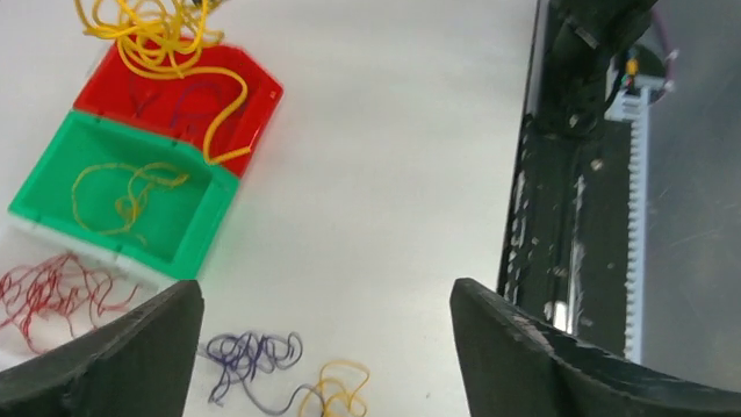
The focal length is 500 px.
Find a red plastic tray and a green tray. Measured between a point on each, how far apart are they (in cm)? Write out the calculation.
Red plastic tray: pixel (168, 107), depth ≈ 59.1 cm
Green tray: pixel (185, 210), depth ≈ 54.1 cm
Difference in the image plane ≈ 12.8 cm
Depth difference = 59.1 - 54.1 = 5.0 cm
Total distance = √(difference in the image plane² + depth difference²) = √(12.8² + 5.0²) = 13.7 cm
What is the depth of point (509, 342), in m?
0.099
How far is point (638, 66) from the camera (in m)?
0.566
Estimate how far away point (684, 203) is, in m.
0.507
